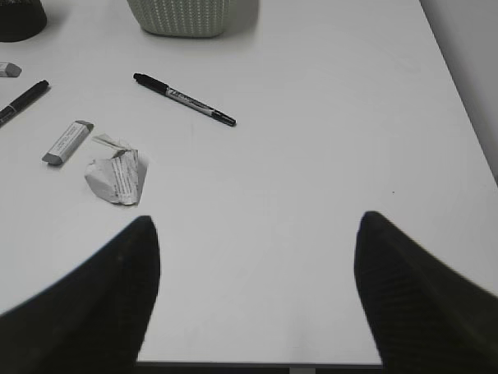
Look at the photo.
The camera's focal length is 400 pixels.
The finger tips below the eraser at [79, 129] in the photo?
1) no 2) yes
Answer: 2
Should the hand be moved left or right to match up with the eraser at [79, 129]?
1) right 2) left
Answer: 2
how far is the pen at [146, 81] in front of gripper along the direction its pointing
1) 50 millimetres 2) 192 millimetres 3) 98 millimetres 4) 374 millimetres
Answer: 4
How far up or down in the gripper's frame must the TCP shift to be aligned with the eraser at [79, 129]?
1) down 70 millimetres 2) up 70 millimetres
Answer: 1
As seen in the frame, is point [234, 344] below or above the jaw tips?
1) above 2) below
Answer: 2
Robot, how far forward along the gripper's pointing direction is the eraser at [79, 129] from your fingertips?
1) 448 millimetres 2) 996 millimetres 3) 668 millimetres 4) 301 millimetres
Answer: 4
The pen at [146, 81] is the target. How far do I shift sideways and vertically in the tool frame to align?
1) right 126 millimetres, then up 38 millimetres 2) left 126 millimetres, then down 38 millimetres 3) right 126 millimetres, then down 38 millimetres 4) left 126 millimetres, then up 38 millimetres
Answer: 2
